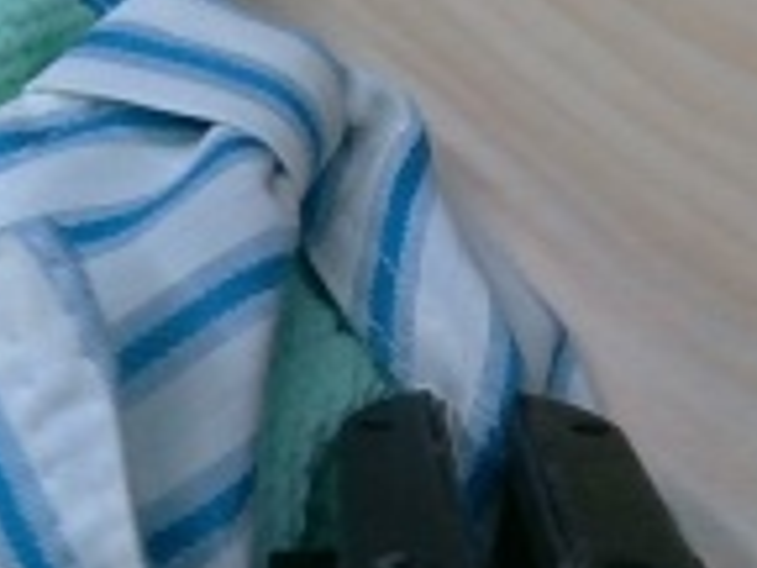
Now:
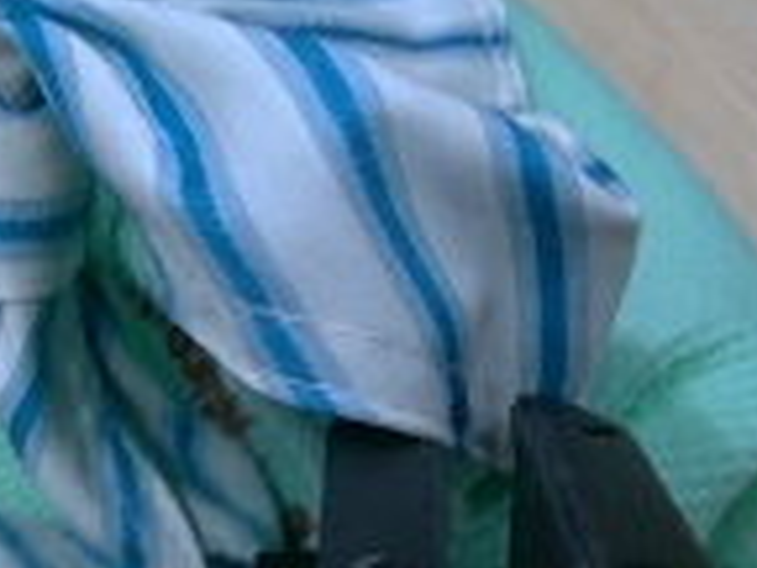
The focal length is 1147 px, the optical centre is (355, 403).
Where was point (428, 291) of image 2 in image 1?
moved
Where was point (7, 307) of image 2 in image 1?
moved
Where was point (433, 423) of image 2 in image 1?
moved
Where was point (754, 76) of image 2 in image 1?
hidden
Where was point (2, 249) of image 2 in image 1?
moved
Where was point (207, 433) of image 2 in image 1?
moved
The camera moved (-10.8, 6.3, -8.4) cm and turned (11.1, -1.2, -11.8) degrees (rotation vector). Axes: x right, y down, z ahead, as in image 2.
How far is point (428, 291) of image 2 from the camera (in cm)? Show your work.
Same point in image 1: it moved, so can't triangulate
Depth by eye ~ 9.2 cm
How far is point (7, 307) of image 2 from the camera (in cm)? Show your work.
Same point in image 1: it moved, so can't triangulate
Depth by eye ~ 9.6 cm
